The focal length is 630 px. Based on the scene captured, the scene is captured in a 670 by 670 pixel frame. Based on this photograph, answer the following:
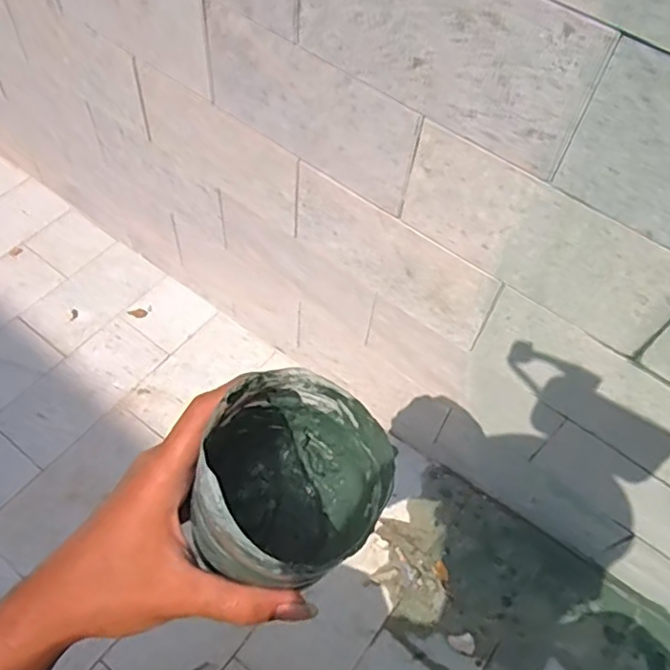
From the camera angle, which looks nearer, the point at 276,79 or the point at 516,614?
the point at 276,79

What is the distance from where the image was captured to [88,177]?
857 mm

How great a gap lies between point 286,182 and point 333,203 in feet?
0.176

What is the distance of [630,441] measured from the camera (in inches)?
19.81

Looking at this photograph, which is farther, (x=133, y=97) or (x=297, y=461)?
(x=133, y=97)

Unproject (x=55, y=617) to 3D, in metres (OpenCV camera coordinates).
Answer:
(-0.127, 0.128, 0.286)

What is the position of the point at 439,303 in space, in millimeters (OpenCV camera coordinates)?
(90, -27, 541)

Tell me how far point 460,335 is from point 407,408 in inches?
7.32

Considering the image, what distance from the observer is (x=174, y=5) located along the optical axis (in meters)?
0.501

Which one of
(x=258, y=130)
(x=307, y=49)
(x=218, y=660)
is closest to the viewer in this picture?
(x=307, y=49)

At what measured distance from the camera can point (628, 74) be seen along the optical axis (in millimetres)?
316

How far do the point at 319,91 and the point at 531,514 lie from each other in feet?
1.606

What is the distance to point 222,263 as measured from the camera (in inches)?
30.73

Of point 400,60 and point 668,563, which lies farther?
point 668,563

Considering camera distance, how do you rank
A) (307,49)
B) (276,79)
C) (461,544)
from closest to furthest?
(307,49), (276,79), (461,544)

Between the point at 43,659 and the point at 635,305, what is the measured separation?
1.287 ft

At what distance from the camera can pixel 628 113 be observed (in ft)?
1.079

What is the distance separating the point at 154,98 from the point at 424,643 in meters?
0.607

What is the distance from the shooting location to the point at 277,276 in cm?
70.8

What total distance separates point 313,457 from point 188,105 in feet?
1.275

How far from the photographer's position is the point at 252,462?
339 mm

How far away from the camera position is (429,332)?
1.906ft

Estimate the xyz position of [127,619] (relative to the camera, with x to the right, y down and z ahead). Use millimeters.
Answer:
(-95, 131, 289)
